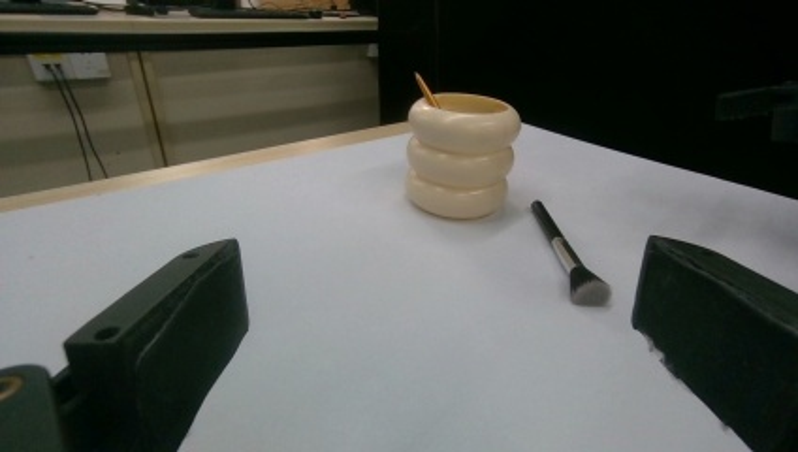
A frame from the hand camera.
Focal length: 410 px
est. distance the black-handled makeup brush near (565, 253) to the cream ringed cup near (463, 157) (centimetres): 11.4
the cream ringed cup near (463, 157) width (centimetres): 9.7
